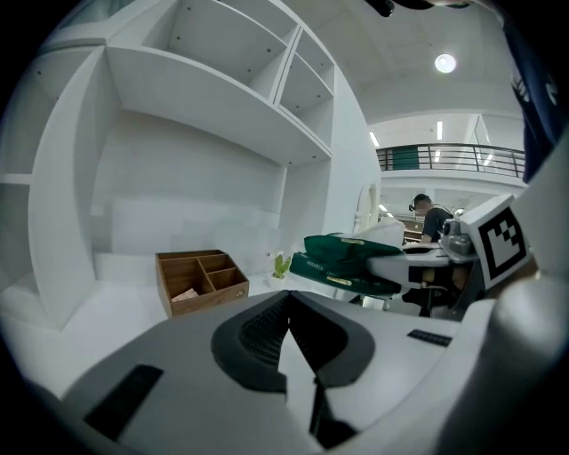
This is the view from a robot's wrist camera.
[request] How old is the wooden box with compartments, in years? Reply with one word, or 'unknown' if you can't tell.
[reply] Unknown
[request] Could you work out the distance between the surface at [283, 243] and the spot located at [346, 264]?
[reply] My estimate is 44.3 centimetres.
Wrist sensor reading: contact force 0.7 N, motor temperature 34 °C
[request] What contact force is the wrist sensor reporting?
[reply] The wrist sensor reports a contact force of 0.7 N.
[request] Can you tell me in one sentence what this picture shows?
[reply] A wide-angle view past a dark gripper shows a white shelving unit, a wooden compartment box, a small green plant and a green and white robot gripper, with someone seated in the background near a railed balcony.
[request] distance between the surface at [386, 203] and the surface at [352, 183]?
[reply] I'd say 424.1 centimetres.
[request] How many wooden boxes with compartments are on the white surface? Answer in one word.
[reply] One
